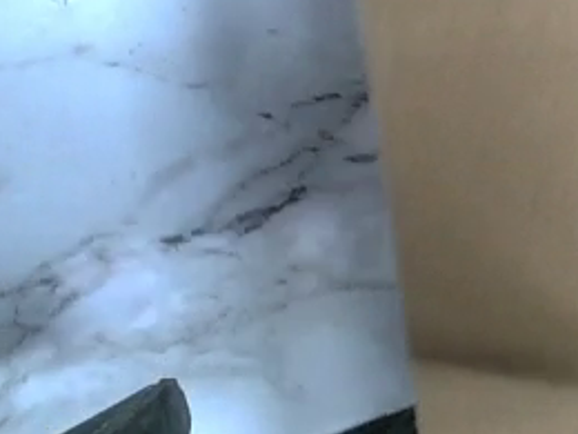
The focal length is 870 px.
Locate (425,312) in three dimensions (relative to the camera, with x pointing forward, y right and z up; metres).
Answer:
(0.154, 0.024, -0.017)

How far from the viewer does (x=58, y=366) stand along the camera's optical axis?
173mm

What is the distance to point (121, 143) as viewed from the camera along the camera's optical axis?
0.159 m

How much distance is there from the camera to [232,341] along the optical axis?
189 millimetres

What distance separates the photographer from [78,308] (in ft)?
0.556

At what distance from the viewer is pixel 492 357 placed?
152mm

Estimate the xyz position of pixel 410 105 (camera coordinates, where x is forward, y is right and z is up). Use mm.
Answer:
(142, 20, 18)

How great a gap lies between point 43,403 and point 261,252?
5.1cm

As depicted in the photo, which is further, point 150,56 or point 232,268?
point 232,268

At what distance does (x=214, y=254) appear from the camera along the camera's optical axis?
177 millimetres

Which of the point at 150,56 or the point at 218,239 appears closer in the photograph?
the point at 150,56

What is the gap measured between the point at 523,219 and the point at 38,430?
0.103m

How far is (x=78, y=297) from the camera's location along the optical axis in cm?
16.8

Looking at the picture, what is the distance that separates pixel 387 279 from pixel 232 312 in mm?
38

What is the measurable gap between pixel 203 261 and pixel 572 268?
73 mm

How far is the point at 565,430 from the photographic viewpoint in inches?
5.98

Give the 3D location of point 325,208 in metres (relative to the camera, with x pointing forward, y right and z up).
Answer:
(0.184, 0.008, 0.002)

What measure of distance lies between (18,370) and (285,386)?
6.0 cm

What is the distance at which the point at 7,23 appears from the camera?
14.2cm
